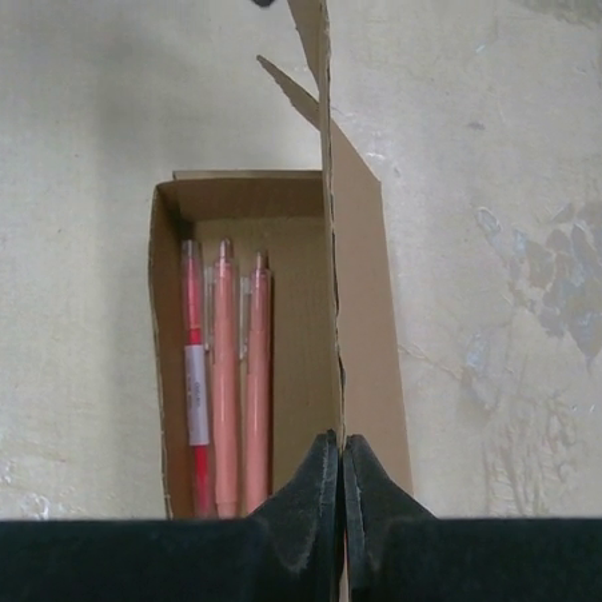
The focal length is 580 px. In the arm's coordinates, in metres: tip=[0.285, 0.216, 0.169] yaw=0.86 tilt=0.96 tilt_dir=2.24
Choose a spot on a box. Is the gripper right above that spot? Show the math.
Box: at (305, 214)
Spot straight below the gripper: (261, 458)
Gap right in the image ≈ 0.018 m
Gap up in the image ≈ 0.126 m
Image right, in the arm's axes = (cos(yaw), sin(yaw)) = (cos(0.86), sin(0.86)) = (0.652, 0.758)
Image up, in the arm's axes = (-sin(yaw), cos(yaw)) = (-0.758, 0.652)
Move = gap right × image right + gap up × image up = 0.018 × (0.652, 0.758) + 0.126 × (-0.758, 0.652) = (-0.084, 0.096) m
Goal = tip + move = (0.285, 0.216) + (-0.084, 0.096) = (0.201, 0.312) m
Distance to move = √((-0.084)² + 0.096²) = 0.128 m
Lined up (within 0.02 m)? 0.128 ≥ 0.02, so no
